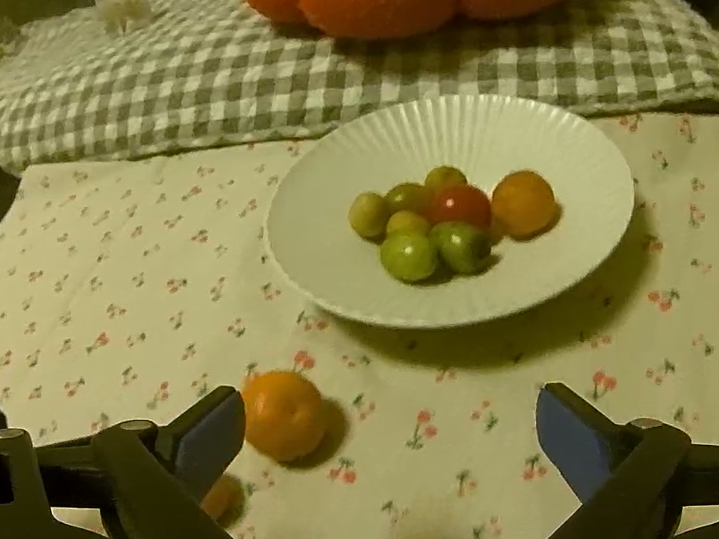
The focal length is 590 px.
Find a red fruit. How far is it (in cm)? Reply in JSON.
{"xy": [467, 202], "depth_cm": 33.2}
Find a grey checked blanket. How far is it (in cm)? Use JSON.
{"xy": [209, 74], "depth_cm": 49.5}
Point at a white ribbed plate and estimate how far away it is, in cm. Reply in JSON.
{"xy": [484, 135], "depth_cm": 39.1}
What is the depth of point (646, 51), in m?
0.42
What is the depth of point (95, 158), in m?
0.52
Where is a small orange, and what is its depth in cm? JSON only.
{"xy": [523, 202], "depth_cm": 31.4}
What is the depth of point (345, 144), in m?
0.40
